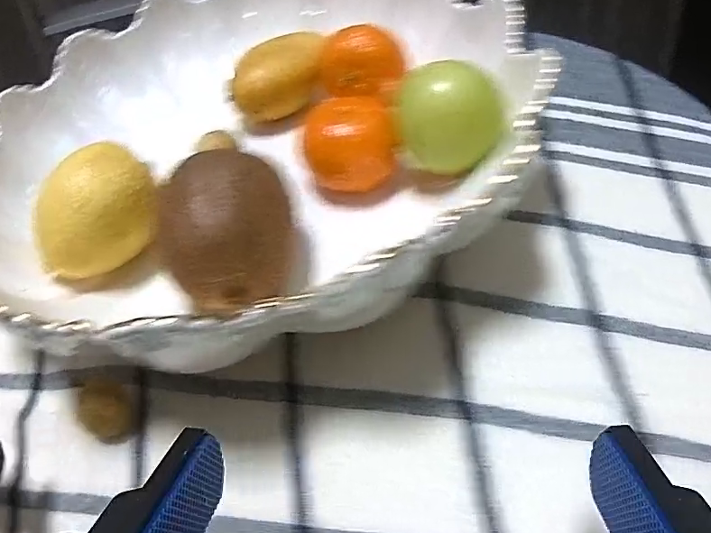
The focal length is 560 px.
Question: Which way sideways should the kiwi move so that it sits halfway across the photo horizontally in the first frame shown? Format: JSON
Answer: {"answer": "right"}

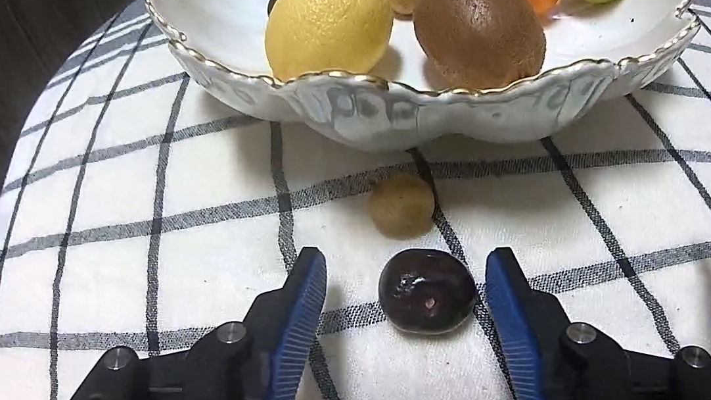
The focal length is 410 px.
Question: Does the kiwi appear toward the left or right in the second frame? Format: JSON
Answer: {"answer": "right"}

